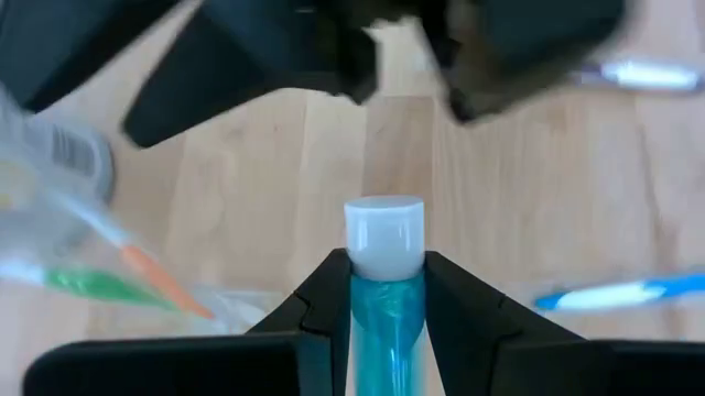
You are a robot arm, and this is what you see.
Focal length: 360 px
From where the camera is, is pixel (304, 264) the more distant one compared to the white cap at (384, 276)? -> yes
